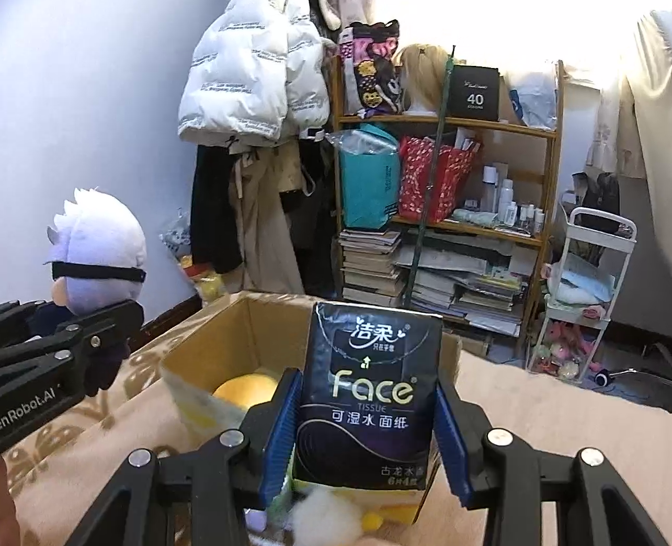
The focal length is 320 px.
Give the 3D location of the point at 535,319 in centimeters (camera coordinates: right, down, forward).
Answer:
(67.0, 15.1, 93.5)

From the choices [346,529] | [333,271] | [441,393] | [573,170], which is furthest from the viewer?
[333,271]

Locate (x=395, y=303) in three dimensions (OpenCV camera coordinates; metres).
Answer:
(0.205, 0.104, 1.112)

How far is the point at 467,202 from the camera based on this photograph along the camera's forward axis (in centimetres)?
100.7

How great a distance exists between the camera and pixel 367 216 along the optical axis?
1.018 m

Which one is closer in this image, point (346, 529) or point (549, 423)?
point (346, 529)

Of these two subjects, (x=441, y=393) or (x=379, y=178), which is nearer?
(x=441, y=393)

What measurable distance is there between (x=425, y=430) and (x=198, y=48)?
101.1 centimetres

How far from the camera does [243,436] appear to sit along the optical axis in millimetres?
75

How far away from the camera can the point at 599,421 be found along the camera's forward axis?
272mm

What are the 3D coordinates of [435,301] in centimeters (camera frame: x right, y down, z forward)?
(33.7, 9.5, 106.3)

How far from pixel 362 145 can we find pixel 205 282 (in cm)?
74.5

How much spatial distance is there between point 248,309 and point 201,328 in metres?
0.074

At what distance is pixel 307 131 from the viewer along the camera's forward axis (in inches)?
36.69

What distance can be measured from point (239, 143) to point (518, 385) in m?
0.948

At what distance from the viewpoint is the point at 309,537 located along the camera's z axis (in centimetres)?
17.9

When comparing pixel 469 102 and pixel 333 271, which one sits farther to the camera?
pixel 333 271

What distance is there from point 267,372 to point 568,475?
381 millimetres

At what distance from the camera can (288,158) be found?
107.1 centimetres

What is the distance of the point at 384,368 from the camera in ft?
0.338

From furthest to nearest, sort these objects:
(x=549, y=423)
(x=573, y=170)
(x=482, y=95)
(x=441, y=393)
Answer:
(x=573, y=170), (x=482, y=95), (x=549, y=423), (x=441, y=393)

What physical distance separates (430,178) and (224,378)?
748 millimetres

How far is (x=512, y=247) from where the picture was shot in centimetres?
92.1
